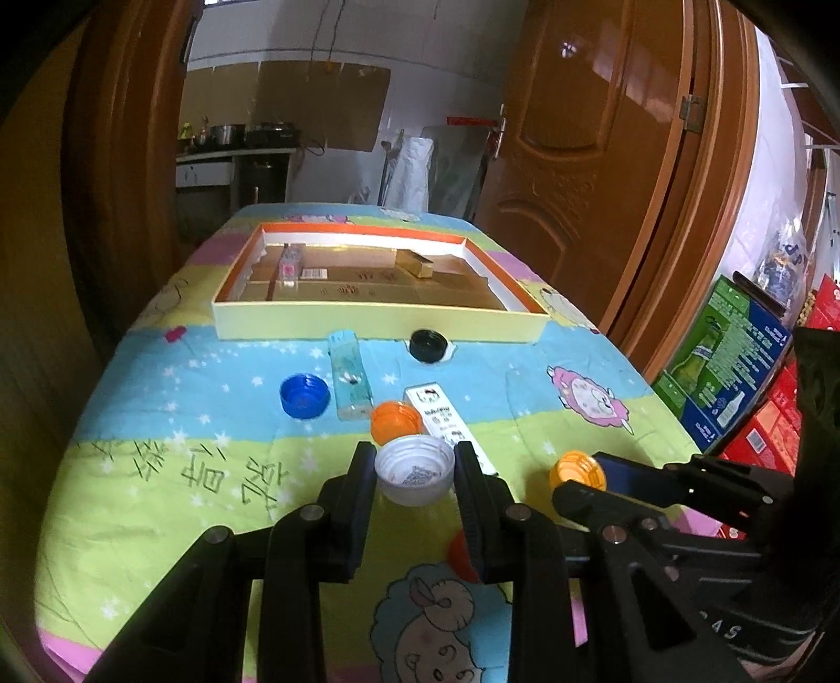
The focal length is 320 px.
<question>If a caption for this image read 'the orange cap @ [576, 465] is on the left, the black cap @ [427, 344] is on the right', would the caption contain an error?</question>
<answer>Yes.</answer>
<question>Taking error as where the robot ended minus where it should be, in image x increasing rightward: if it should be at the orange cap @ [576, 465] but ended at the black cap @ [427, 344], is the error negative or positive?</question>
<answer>Negative.</answer>
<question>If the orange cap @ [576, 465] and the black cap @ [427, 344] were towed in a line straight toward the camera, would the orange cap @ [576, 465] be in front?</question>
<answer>Yes.</answer>
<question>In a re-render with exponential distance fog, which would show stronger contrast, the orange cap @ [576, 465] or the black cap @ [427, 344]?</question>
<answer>The orange cap.</answer>
